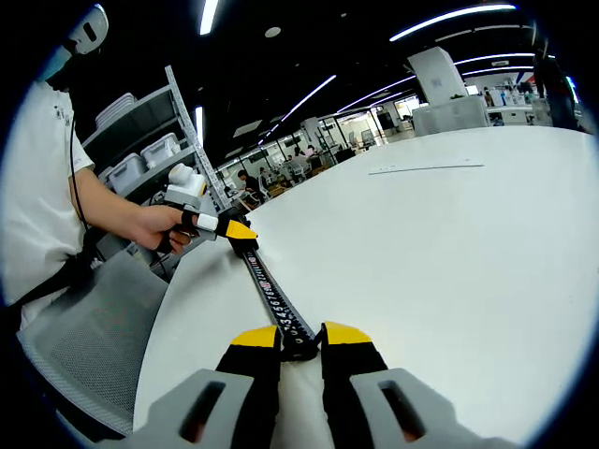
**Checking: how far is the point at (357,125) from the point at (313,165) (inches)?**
about 68.9 in

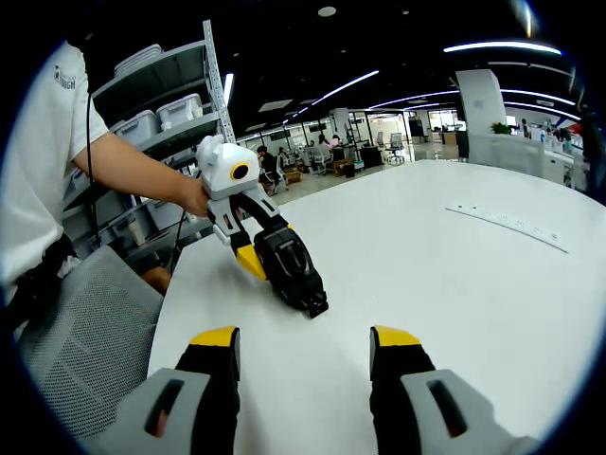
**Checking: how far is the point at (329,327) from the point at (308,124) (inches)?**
about 236.7 in

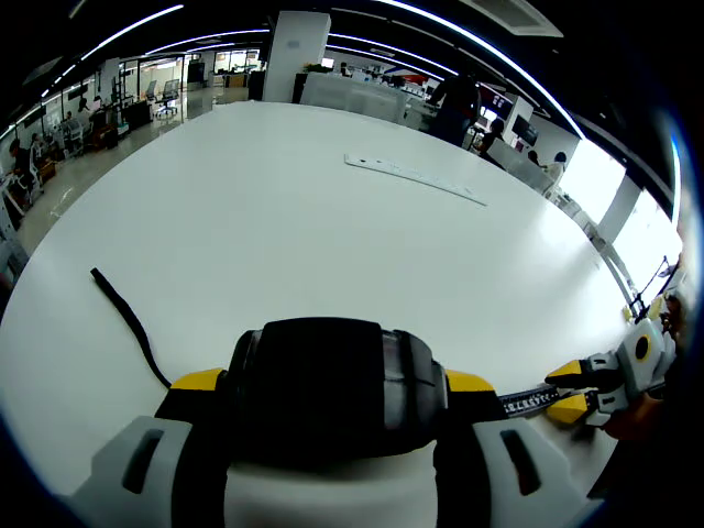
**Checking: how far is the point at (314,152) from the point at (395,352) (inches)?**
about 14.8 in

